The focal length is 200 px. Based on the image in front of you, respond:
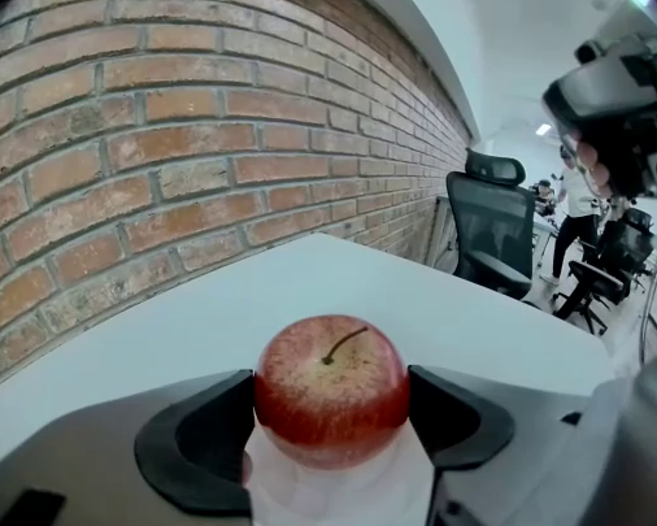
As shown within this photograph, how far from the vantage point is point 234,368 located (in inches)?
6.37

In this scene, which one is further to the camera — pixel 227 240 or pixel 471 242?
pixel 471 242

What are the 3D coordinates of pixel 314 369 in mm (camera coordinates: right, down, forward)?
(-6, 49, 82)

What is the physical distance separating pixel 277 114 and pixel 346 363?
414 millimetres

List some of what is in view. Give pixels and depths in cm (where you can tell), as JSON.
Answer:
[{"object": "plate", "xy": [342, 508]}, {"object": "apple", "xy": [330, 386], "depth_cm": 7.6}]

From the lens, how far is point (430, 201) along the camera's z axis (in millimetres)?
1152

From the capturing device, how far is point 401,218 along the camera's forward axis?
2.856 feet

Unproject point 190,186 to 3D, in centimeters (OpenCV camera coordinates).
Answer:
(-20.8, -11.9, 25.5)

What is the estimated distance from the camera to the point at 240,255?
352 millimetres

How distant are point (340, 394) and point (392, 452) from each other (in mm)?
90

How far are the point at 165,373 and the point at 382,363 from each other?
21.2 centimetres

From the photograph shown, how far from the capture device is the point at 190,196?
26.0 cm

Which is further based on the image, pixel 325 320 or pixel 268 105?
pixel 268 105

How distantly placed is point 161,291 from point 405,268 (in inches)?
15.79

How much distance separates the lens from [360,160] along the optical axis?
0.530 m

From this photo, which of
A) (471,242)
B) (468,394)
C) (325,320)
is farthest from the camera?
(471,242)

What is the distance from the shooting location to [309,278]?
0.297 metres

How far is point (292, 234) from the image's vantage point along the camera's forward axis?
0.432 meters
